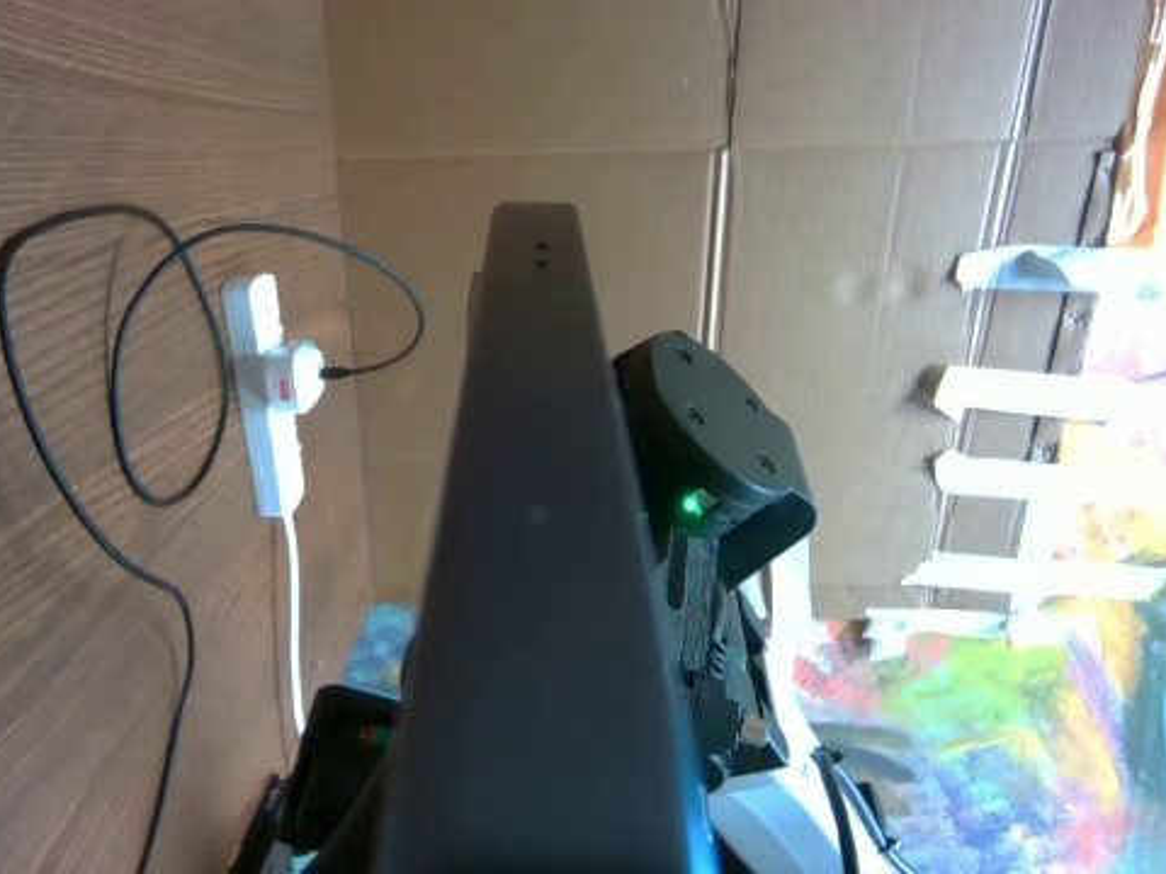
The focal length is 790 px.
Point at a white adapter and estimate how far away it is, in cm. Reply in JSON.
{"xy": [275, 365], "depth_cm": 62.1}
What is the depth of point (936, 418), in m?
0.949
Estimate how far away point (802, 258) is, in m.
0.900
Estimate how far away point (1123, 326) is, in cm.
89.0
